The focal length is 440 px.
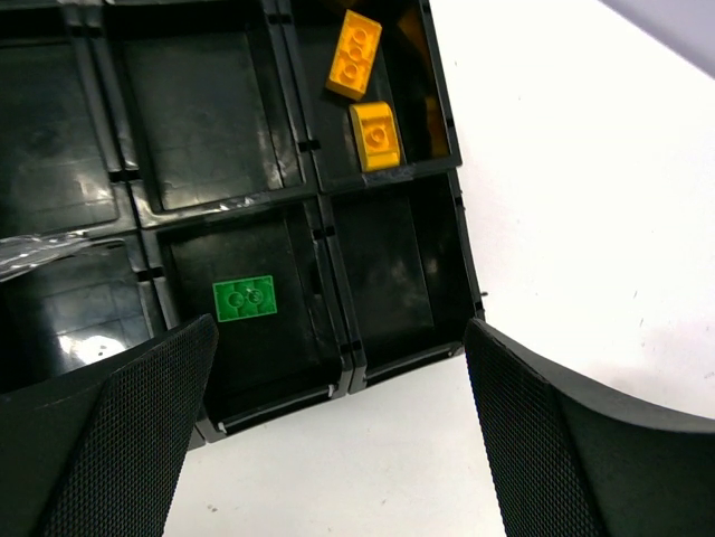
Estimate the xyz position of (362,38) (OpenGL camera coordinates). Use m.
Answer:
(0.006, 0.203, -0.380)

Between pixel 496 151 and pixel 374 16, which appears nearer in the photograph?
pixel 374 16

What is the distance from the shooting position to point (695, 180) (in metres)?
0.546

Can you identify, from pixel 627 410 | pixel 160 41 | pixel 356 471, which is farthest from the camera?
pixel 356 471

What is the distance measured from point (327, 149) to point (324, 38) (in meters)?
0.098

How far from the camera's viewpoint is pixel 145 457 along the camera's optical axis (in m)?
0.102

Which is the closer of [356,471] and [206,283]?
[206,283]

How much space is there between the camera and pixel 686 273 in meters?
0.550

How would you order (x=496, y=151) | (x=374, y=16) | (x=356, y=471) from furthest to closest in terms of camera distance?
(x=496, y=151) > (x=356, y=471) > (x=374, y=16)

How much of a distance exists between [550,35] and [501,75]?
0.262 feet

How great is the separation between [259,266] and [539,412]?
0.319 m

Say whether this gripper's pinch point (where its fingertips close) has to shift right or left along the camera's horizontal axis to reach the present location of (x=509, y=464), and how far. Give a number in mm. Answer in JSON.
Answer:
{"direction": "right", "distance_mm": 43}

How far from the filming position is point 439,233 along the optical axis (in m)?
0.386

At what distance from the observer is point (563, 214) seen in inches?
19.04

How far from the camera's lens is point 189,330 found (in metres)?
0.127

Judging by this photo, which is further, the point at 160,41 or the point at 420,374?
the point at 420,374

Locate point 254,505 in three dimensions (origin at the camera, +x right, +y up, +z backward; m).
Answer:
(-0.092, -0.212, -0.393)

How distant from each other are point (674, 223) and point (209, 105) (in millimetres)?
552

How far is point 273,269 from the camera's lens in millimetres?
386

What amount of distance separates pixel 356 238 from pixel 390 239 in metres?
0.034

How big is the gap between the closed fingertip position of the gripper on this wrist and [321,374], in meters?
0.245

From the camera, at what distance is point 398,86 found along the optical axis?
39.7 centimetres

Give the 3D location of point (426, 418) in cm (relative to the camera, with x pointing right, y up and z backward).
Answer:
(7.1, -15.0, -44.4)

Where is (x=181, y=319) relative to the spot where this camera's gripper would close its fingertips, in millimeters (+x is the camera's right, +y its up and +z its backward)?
(-112, -15, -146)

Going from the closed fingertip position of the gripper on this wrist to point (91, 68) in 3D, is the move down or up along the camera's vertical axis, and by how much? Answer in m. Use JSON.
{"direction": "up", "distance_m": 0.142}

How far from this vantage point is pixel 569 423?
0.077 m

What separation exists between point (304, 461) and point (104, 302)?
0.733ft
